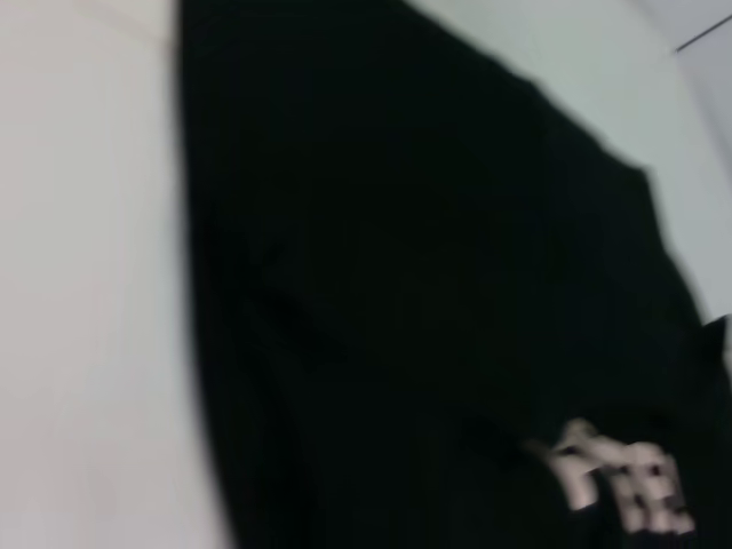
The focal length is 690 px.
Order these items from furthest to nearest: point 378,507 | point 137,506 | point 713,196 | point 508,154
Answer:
point 713,196
point 508,154
point 378,507
point 137,506

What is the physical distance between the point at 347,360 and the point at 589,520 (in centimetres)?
18.0

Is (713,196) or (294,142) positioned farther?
(713,196)

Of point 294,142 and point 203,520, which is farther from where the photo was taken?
point 294,142

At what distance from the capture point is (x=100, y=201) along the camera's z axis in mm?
257

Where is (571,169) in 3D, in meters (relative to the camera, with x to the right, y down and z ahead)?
(0.179, -0.092, 0.588)

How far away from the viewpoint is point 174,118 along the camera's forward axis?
0.300 meters

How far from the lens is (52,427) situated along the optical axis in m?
0.212

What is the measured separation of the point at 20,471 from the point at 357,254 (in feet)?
0.609

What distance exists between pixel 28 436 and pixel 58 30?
0.163 metres

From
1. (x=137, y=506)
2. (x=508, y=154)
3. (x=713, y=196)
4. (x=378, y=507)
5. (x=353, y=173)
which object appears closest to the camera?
(x=137, y=506)

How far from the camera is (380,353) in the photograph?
1.066ft

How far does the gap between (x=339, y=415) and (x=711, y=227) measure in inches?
27.95

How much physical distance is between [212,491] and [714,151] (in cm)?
100.2

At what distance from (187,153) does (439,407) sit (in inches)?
6.56

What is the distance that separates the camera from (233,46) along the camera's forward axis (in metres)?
0.348

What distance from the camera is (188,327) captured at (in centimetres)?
26.0

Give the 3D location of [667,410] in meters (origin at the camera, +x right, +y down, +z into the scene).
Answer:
(0.228, 0.097, 0.518)

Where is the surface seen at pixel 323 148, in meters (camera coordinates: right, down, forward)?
(-0.018, -0.068, 0.363)

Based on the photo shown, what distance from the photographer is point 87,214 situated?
25.1 centimetres

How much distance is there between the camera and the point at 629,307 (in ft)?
1.819

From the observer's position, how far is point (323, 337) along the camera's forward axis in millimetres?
303
